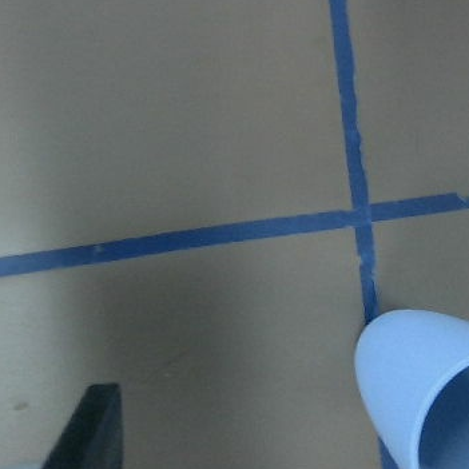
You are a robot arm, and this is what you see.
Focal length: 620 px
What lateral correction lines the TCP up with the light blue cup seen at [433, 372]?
My estimate is 5.5 centimeters to the right.

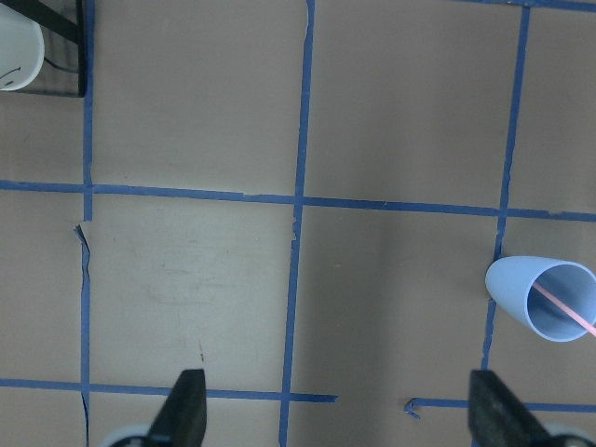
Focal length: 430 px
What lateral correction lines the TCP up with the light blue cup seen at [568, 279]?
My estimate is 26.5 centimeters to the right.

